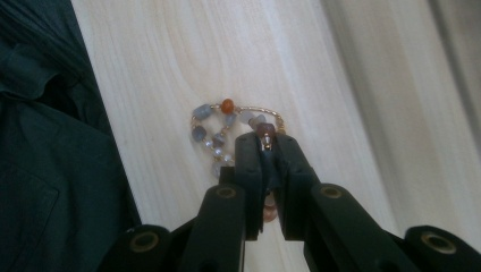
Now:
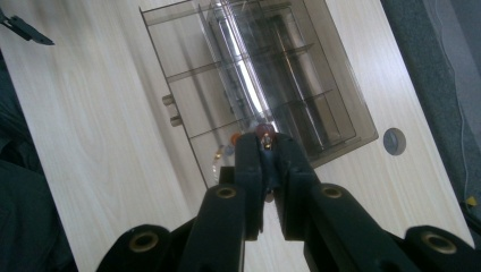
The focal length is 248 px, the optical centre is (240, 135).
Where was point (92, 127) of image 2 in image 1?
[201, 34]
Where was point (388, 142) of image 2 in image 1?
out of view
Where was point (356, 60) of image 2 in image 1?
out of view
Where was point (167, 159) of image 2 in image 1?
[351, 109]
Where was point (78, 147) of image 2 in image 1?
[175, 76]
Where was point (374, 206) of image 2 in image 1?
out of view
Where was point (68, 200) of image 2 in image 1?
[157, 183]
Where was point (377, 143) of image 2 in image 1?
out of view
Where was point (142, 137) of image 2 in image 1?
[301, 60]
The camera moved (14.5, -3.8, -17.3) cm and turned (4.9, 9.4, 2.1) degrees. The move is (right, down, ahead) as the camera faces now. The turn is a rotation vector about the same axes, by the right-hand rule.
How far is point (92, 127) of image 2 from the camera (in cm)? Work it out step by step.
Same point in image 1: (201, 34)
Lens distortion: small
Without the rotation = (201, 34) rotated by (-4.9, -9.4, -2.1) degrees = (156, 57)
Shift in y = 57 − 127 = -70 px
Pixels from centre = 57 − 135 = -78 px
Depth = (focal length × move down − pixels from centre × move ahead) / shift = (248 × (-3.8) − (-78) × (-17.3)) / (-70) = (-942.4 − 1349.4) / (-70) = -2291.8 / (-70) = 32.7 cm
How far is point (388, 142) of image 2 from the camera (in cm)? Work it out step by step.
Same point in image 1: out of view, so can't triangulate
Depth ≈ 42.5 cm
